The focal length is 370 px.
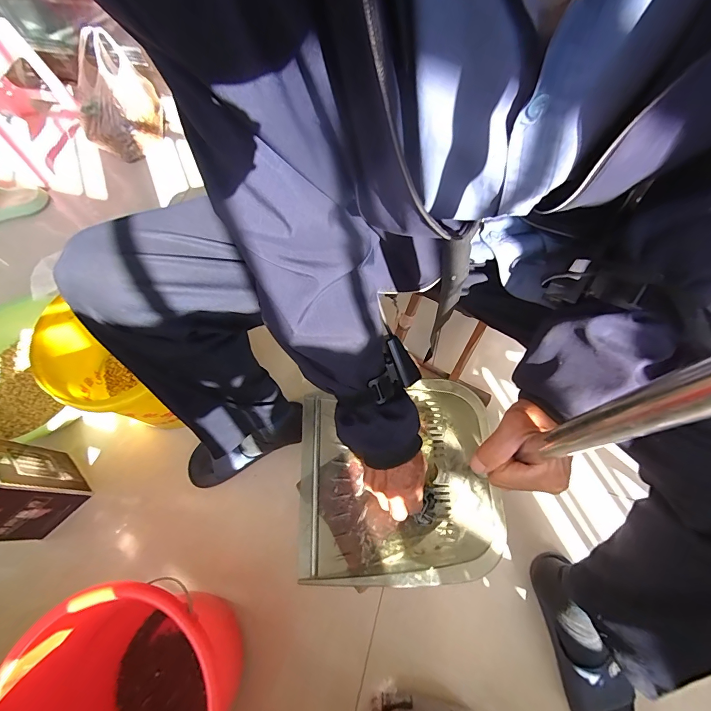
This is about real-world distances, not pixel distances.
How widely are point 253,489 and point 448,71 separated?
2.413 ft

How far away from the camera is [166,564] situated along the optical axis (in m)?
0.674

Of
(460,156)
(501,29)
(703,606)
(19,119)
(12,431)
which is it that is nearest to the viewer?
(501,29)

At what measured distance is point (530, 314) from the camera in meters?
0.448

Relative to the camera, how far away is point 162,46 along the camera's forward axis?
18.4 cm

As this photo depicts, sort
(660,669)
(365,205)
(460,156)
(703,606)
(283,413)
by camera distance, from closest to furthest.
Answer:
(460,156)
(365,205)
(703,606)
(660,669)
(283,413)

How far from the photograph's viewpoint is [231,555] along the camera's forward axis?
68.9 centimetres

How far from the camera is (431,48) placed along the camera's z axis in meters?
0.180

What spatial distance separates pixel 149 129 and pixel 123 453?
0.935m

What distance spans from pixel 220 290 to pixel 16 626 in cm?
77.9

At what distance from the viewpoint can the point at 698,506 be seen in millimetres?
319

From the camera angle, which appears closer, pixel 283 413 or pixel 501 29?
pixel 501 29

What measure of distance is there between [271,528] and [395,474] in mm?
366

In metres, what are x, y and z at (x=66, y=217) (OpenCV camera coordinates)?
(-0.976, -0.467, 1.259)

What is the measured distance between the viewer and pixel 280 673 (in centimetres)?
63.8

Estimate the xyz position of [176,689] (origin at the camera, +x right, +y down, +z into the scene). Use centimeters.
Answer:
(-28.4, 53.0, 59.2)

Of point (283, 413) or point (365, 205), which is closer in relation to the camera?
point (365, 205)

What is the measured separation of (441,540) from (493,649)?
289 millimetres

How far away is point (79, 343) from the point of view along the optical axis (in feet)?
2.342

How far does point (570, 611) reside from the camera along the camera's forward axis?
551 mm

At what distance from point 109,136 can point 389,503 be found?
4.136ft

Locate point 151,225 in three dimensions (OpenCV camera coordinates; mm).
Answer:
(-201, -128, 368)

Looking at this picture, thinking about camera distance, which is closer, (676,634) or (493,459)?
(493,459)
